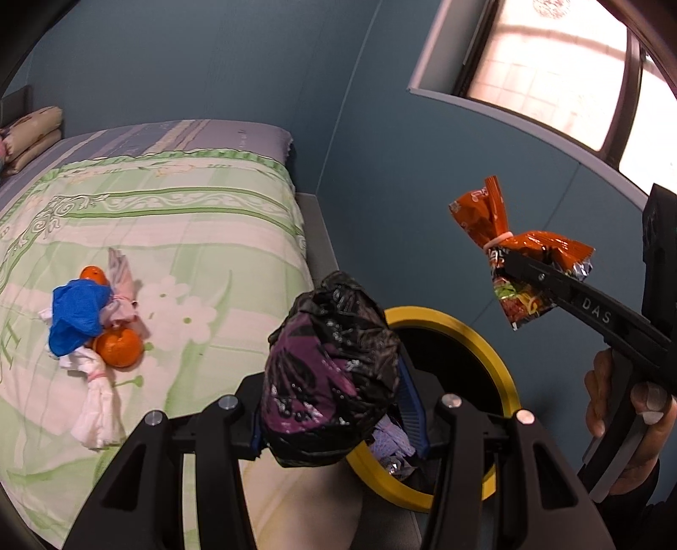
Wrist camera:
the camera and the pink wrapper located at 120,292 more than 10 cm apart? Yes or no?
yes

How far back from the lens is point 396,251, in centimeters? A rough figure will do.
78 cm

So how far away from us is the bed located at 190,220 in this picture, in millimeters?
395 mm

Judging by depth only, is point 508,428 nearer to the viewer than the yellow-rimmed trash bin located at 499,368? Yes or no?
yes

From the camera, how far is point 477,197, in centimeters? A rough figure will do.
18 cm

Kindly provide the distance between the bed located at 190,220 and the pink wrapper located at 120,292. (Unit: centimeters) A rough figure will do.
20 cm

